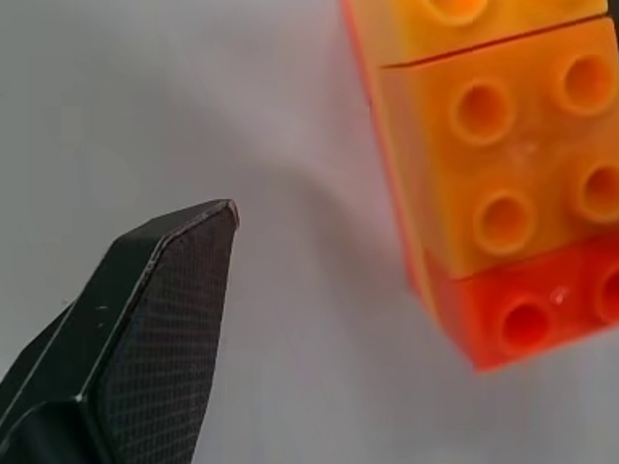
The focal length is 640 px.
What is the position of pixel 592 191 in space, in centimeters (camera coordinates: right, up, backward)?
(4.3, 0.6, -9.4)

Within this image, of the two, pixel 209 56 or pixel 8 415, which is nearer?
pixel 8 415

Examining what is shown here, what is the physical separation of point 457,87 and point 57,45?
0.066 m

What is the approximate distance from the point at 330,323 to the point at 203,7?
2.46 inches

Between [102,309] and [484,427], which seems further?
[484,427]

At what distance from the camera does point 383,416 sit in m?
0.130

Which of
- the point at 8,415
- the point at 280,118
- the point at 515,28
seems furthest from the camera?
the point at 280,118

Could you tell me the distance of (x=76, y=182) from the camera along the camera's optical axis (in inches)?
4.37

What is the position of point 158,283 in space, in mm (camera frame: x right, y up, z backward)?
(-17, -6, -72)

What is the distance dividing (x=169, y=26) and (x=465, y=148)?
0.055 metres

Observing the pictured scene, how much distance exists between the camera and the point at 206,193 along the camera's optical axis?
0.115 meters

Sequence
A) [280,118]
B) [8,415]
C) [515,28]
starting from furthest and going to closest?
1. [280,118]
2. [515,28]
3. [8,415]

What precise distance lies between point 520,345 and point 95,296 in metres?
0.060

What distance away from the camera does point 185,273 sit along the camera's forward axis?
8.0cm

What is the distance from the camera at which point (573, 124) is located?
3.55 inches

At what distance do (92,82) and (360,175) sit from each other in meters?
0.050

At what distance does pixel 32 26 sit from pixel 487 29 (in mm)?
73

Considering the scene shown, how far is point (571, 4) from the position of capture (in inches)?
3.41

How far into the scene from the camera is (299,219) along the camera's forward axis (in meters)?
0.119

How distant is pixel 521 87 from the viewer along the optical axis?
8.8 cm

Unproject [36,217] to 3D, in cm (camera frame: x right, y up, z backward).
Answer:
(-4.6, 0.3, -11.1)

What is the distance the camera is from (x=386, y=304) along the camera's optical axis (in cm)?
12.5
